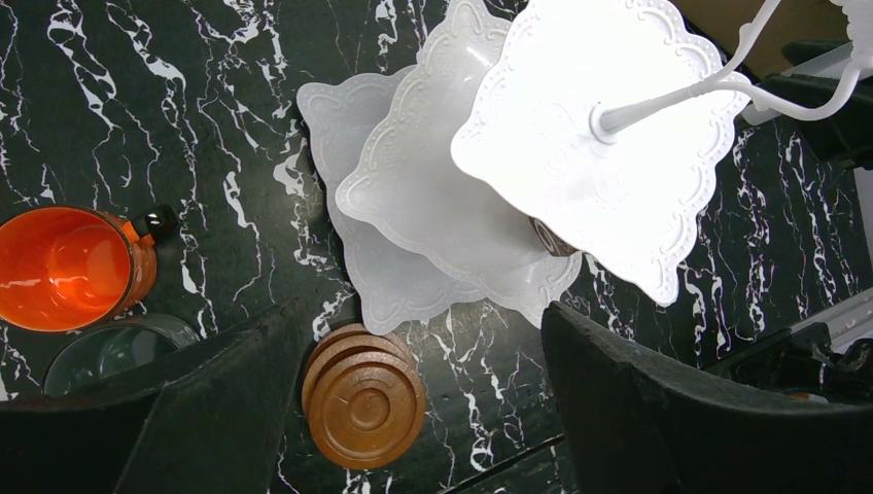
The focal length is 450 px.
Query: From the wrist camera, does the orange cup at (77, 256) show up left or right of the gripper?
Result: left
